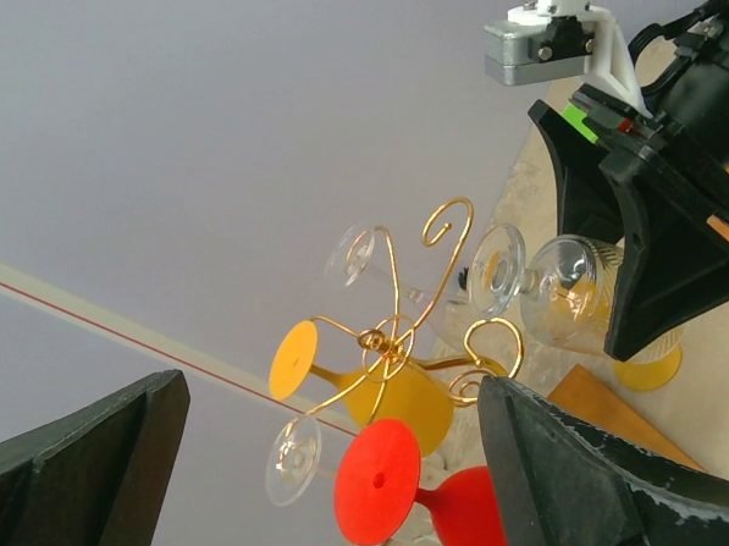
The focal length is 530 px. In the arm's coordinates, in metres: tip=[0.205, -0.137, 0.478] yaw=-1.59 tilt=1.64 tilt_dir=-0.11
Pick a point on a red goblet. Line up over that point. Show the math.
Red goblet: at (377, 494)
Where the gripper would land: right of the image
Gap right in the image ≈ -0.120 m
Gap up in the image ≈ 0.058 m
Image right, in the arm's axes = (cos(yaw), sin(yaw)) = (cos(-1.59), sin(-1.59)) = (-0.019, -1.000)
Image up, in the arm's axes = (-sin(yaw), cos(yaw)) = (1.000, -0.019)
Move = gap right × image right + gap up × image up = -0.120 × (-0.019, -1.000) + 0.058 × (1.000, -0.019) = (0.060, 0.119) m
New position = tip + move = (0.205, -0.137) + (0.060, 0.119) = (0.265, -0.018) m
Distance to move = √(0.060² + 0.119²) = 0.133 m
Lined up before the move (within 0.02 m)? 0.133 ≥ 0.02, so no
